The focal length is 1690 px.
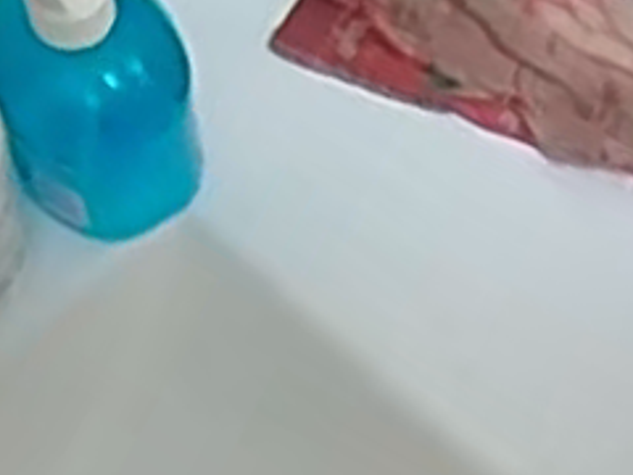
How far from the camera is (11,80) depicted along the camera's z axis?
0.658m

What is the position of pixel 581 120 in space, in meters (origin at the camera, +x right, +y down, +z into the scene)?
(0.112, -0.049, 0.709)

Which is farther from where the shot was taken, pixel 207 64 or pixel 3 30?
pixel 207 64

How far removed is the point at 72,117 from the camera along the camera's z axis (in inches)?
26.30

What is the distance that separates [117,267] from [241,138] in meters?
0.084

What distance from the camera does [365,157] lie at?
0.728 meters

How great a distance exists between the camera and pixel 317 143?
732mm

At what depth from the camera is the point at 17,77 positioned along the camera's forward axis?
2.158 ft

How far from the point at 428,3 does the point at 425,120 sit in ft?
0.170

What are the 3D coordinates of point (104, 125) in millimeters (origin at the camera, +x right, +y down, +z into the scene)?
(-84, -45, 675)

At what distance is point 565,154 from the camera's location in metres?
0.713

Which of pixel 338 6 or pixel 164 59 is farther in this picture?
pixel 338 6

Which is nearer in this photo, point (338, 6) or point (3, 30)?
point (3, 30)

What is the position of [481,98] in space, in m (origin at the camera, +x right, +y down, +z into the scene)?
(0.071, -0.060, 0.726)

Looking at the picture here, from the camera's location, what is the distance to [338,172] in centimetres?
72.7

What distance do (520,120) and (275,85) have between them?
0.356 feet

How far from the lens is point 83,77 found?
65.8 centimetres

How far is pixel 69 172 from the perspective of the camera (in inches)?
26.71

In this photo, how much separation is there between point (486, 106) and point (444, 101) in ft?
0.061

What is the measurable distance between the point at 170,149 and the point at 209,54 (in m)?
0.074

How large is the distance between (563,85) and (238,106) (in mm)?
142
